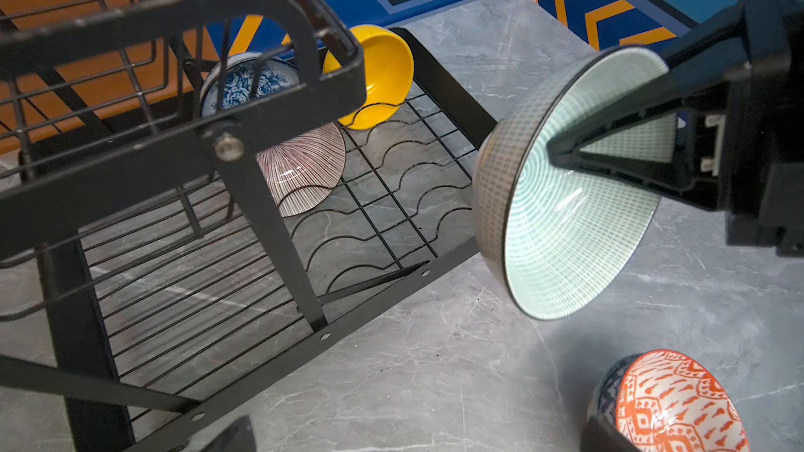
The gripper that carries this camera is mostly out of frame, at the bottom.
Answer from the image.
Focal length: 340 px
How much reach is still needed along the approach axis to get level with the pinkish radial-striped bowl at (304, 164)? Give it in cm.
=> 30.1 cm
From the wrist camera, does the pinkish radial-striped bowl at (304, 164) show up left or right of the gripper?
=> left
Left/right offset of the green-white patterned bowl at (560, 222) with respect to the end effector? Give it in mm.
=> right by 84 mm
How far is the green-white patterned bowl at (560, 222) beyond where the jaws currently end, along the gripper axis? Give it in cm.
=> 11.7 cm
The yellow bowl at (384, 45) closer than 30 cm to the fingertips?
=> nope
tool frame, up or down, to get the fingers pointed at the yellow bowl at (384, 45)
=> up
